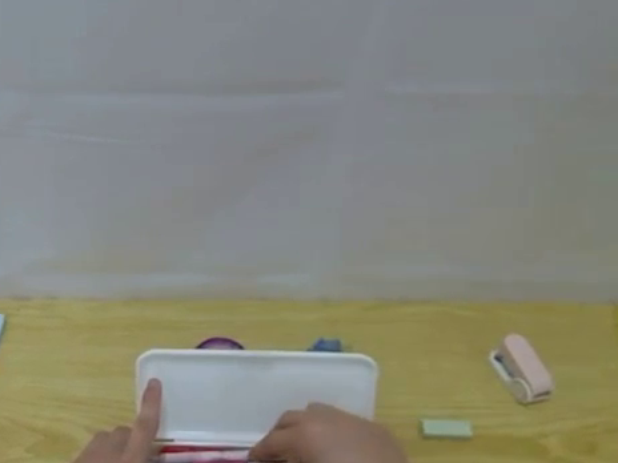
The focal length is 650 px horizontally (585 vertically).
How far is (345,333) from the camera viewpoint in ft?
2.21

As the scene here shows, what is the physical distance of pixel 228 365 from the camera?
542 millimetres

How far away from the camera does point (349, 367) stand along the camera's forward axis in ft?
1.83

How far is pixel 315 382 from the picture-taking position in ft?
1.80

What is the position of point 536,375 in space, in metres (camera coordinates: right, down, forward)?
(0.205, 0.147, 0.631)

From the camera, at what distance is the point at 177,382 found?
21.06 inches

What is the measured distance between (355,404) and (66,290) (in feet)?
1.06

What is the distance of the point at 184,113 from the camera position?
21.06 inches

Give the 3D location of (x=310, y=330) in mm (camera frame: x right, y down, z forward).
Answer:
(2, 112, 672)

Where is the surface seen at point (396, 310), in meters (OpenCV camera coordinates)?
(0.090, 0.092, 0.707)

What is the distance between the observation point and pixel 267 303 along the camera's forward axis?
0.70 meters

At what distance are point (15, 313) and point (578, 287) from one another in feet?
1.90

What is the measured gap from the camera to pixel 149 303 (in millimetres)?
673

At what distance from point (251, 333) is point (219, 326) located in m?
0.03

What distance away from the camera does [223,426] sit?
0.54 meters
